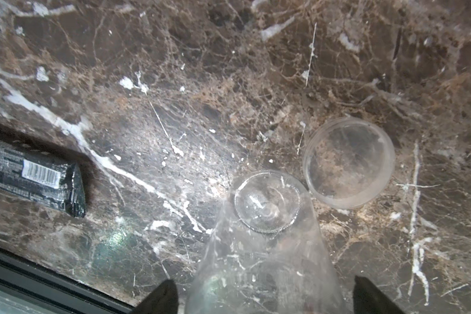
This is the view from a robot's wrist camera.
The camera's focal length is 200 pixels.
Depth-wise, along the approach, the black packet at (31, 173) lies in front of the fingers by 8 centimeters.
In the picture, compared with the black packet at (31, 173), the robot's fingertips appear lower.
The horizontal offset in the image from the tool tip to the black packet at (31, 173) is 19 centimeters to the left.
